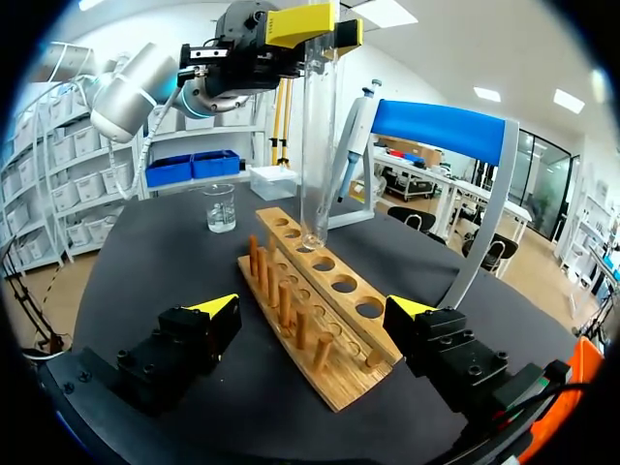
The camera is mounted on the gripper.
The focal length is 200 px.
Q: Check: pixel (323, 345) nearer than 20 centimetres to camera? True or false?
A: true
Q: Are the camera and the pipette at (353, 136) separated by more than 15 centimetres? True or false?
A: true
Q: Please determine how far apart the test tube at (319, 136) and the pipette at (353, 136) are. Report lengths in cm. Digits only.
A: 21.4
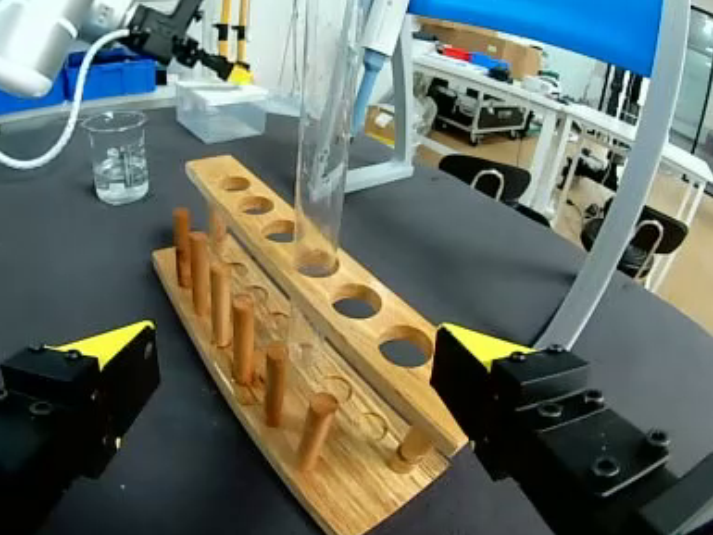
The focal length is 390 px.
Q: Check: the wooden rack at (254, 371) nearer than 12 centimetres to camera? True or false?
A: false
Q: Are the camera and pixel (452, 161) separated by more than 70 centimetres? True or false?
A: true
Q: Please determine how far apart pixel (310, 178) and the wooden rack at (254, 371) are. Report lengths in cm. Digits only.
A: 11.6
